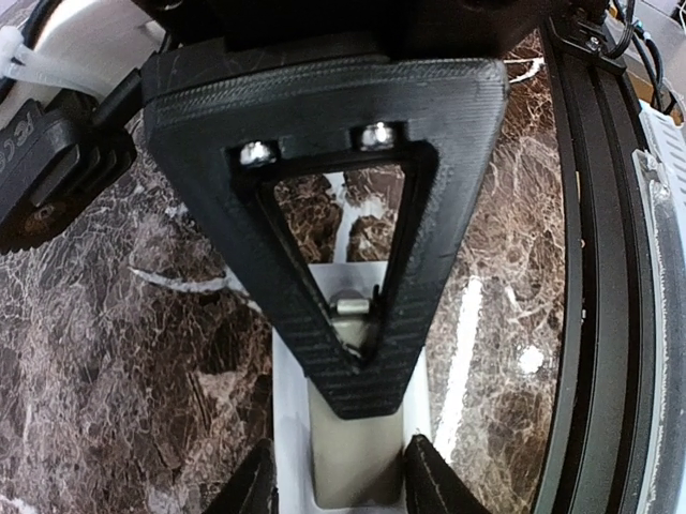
**Please tell me the depth of the remote control near (348,455) as seen from the camera. (in centimeters)**
8.5

**Which sits further from the lens, the black rail near (600,267) or the point at (109,458)?**
black rail near (600,267)

**I'm trying to tell which is farther from the camera, the point at (517,170) or the point at (466,361).**
point at (517,170)

**Guess how far the point at (328,338) is from the lens. (in centimeters)**
7.6

